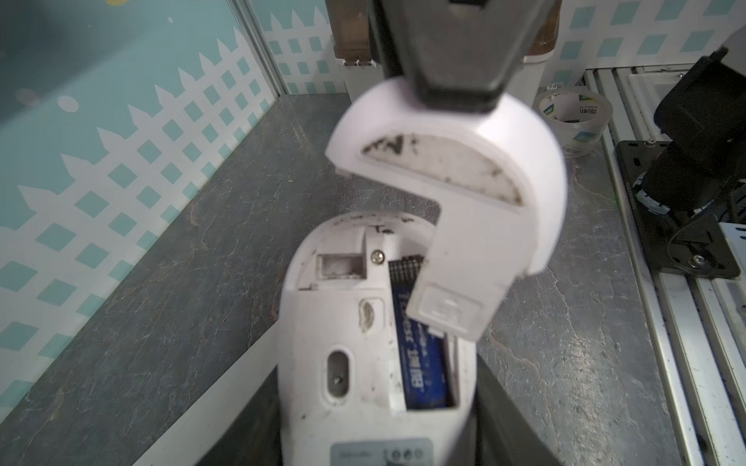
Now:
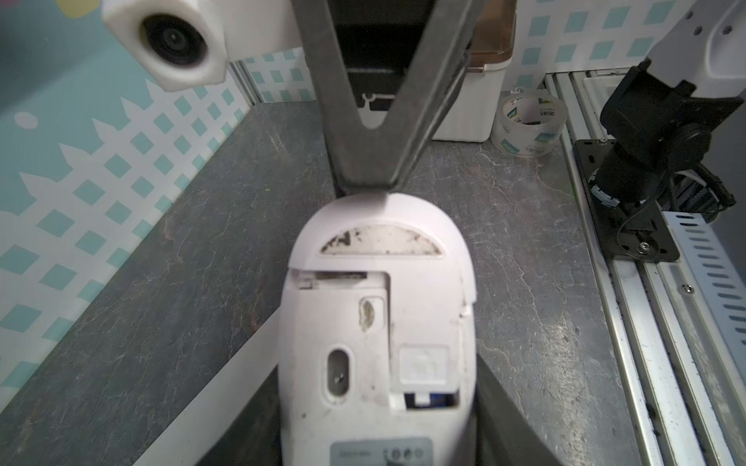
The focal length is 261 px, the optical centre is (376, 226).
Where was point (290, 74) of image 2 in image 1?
[316, 66]
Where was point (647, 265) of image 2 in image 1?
[700, 280]
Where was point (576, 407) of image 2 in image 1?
[614, 430]
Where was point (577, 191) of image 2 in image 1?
[619, 196]
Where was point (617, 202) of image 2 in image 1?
[666, 209]
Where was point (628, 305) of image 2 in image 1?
[677, 323]
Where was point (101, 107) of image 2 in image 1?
[136, 93]
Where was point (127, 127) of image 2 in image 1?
[159, 114]
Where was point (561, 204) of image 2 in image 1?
[601, 209]
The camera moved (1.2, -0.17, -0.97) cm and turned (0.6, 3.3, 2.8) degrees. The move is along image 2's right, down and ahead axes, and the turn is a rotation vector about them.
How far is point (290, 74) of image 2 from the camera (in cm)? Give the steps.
Match in image 1: (316, 66)
Lens distortion: small, but non-square pixels can throw off triangulation
Estimated depth: about 67.2 cm
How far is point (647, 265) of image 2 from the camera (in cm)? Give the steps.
Match in image 1: (700, 280)
Lens distortion: small
With the camera's turn undone = (700, 280) rotated by (-0.6, -3.3, -2.8) degrees = (667, 265)
Disparity in x = 667 - 647 = 20 px
Pixels from centre = 667 - 376 = 291 px
Depth = (focal length * move right - pixels from centre * move ahead) / disparity = (261 * 1.2 - 291 * (-0.97)) / 20 = (313.2 - (-282.27)) / 20 = 595.47 / 20 = 29.8 cm
